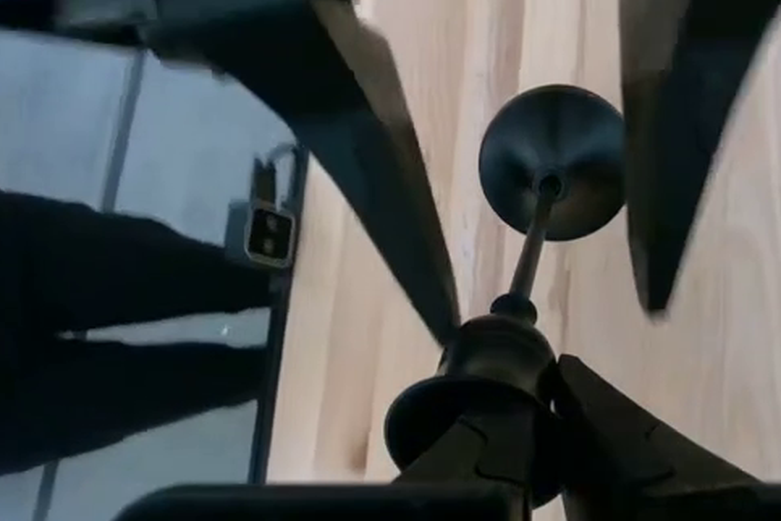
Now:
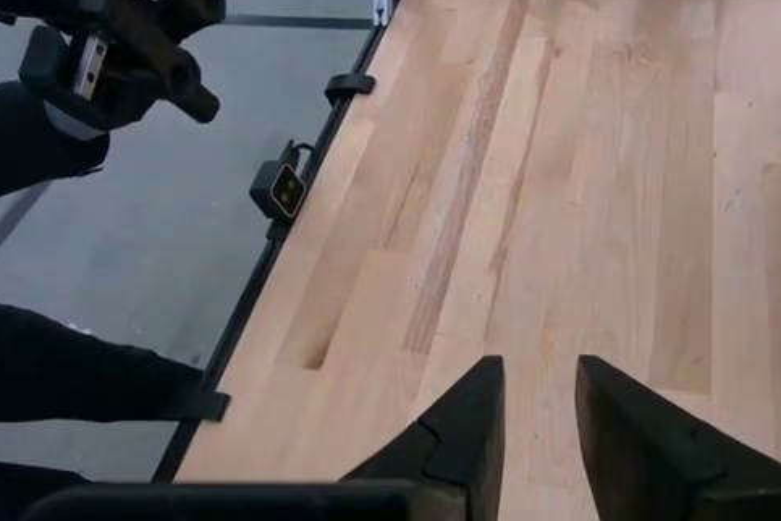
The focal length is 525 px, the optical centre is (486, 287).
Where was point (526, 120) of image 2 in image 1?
[569, 35]
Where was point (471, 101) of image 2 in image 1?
[482, 18]
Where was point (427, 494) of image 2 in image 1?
on the gripper
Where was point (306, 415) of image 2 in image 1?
out of view
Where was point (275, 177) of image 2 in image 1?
[247, 227]
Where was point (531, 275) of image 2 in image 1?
[611, 313]
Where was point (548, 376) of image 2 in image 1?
hidden
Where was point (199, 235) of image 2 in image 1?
hidden
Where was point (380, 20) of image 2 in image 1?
out of view
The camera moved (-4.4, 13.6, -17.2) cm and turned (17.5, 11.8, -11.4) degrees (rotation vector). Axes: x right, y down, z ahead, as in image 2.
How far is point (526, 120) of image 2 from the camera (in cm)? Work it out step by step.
In image 1: (569, 35)
Lens distortion: small
Without the rotation = (569, 35) rotated by (-17.5, -11.8, 11.4) degrees = (486, 222)
Disparity in y = 222 - 120 = 102 px
Pixels from centre = 222 - 287 = -65 px
Depth = (focal length × move down - pixels from centre × move ahead) / disparity = (525 × 13.6 - (-65) × (-17.2)) / 102 = (7140 - 1118) / 102 = 6022 / 102 = 59.0 cm
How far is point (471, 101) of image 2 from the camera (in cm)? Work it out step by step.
In image 1: (482, 18)
Lens distortion: small
Without the rotation = (482, 18) rotated by (-17.5, -11.8, 11.4) degrees = (412, 189)
Disparity in y = 189 - 101 = 88 px
Pixels from centre = 189 - 287 = -98 px
Depth = (focal length × move down - pixels from centre × move ahead) / disparity = (525 × 13.6 - (-98) × (-17.2)) / 88 = (7140 - 1685.6) / 88 = 5454.4 / 88 = 62.0 cm
